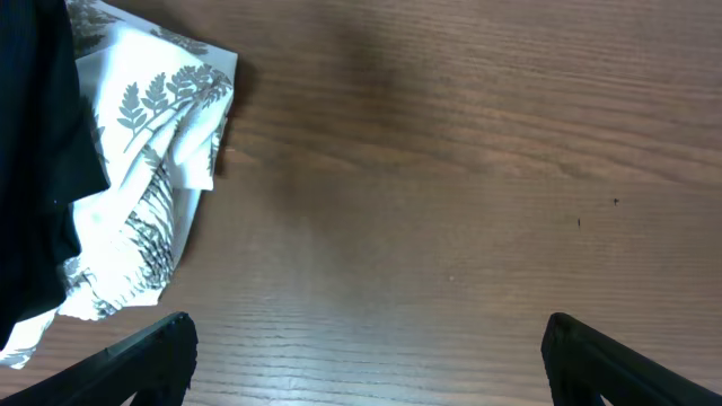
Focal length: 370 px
[request] How much do the fingers need to go left or right to get in line with the black garment @ (51, 170)? Use a full sentence.
[reply] The lateral shift required before the jaws line up with the black garment @ (51, 170) is 0.139m to the left.
[request] Find the gripper-frame vertical offset from the pointing axis to the black garment @ (51, 170). Use a full sentence.
[reply] The TCP, moving up or down in the tool frame to center on the black garment @ (51, 170), needs to go 0.014m up.
[request] Does the TCP fall short of the black garment @ (51, 170) after 0.2m along its heading? (yes/no)
[reply] no
